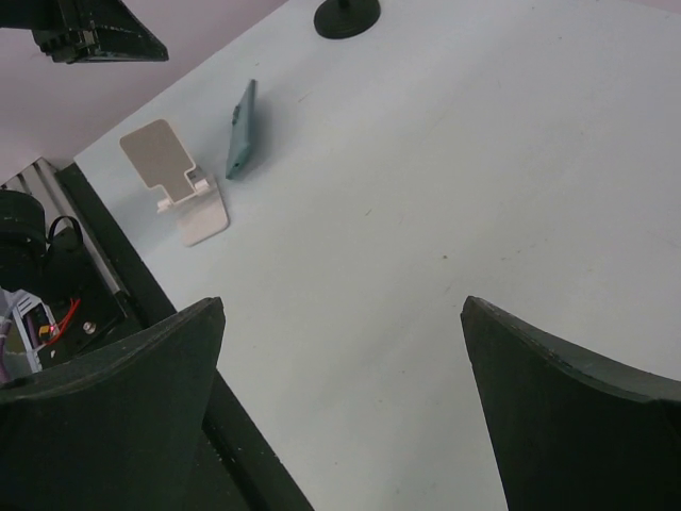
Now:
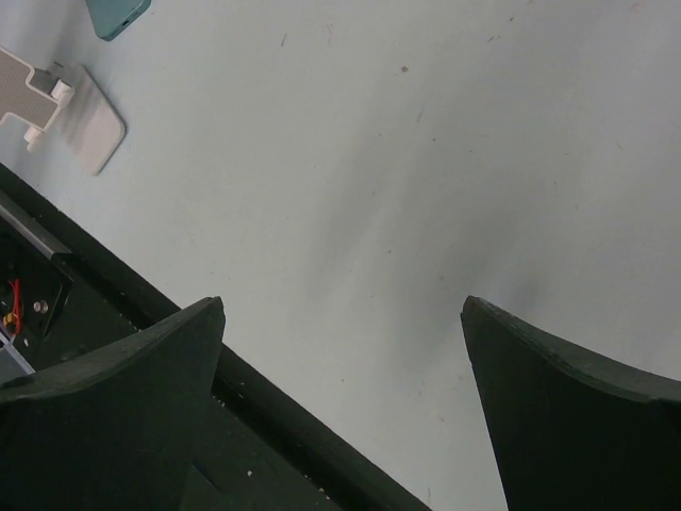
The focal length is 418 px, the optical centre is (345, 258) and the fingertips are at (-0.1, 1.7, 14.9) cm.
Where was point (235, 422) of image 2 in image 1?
[227, 478]
